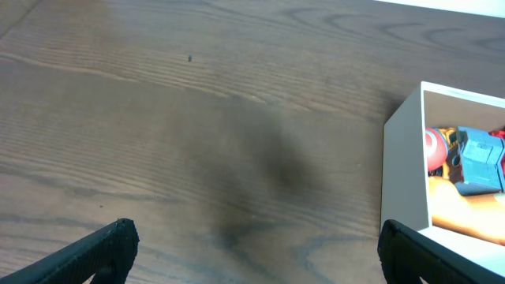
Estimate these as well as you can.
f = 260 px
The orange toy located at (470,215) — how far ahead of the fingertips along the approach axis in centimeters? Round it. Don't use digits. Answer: fourteen centimetres
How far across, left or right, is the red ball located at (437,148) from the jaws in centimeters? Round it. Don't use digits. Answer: right twenty-three centimetres
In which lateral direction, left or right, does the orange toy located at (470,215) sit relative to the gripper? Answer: right
